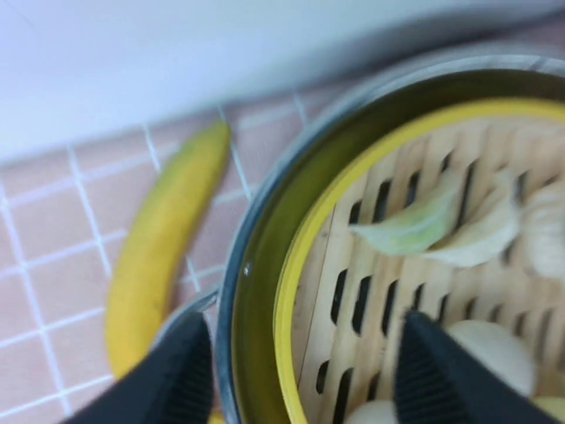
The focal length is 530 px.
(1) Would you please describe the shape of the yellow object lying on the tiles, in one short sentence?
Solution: It is long and slightly curved.
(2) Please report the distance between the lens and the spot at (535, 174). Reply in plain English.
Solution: Around 26.6 centimeters.
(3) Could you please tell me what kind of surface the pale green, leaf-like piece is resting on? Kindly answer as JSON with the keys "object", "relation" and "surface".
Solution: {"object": "pale green leaf-like piece", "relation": "on", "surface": "slatted surface"}
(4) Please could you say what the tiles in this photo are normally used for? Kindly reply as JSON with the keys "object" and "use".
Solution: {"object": "tiles", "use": "covering a surface such as a floor, wall or counter"}
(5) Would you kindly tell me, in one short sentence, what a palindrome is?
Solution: A palindrome is a word or phrase that reads the same forwards and backwards.
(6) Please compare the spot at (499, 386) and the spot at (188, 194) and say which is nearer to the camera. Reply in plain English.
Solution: It's the spot at (499, 386).
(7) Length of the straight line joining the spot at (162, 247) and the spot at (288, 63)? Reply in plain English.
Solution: My estimate is 11.8 centimeters.
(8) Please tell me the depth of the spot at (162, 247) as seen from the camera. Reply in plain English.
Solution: Roughly 28.3 centimeters from the viewpoint.
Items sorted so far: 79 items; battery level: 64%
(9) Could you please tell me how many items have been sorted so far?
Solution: 79 items
